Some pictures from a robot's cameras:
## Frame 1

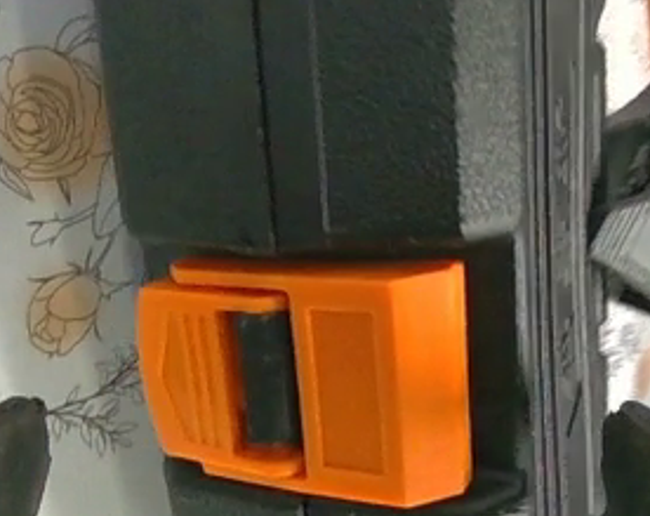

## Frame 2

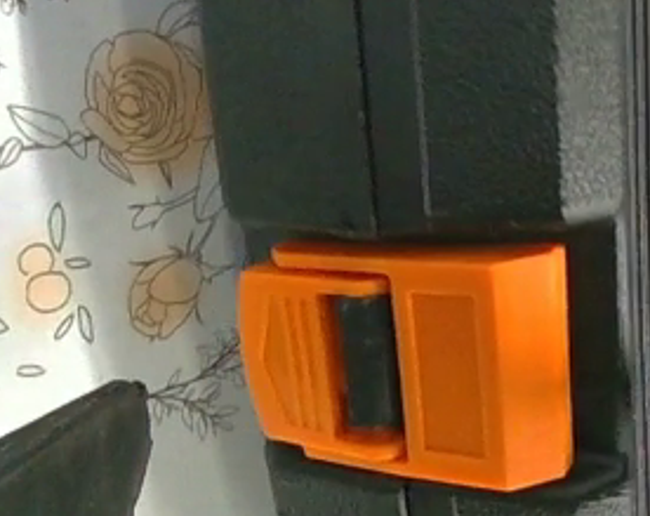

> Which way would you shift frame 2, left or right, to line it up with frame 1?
Left
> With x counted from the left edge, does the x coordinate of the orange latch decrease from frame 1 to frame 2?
No
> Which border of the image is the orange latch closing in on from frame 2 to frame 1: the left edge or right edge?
Left edge
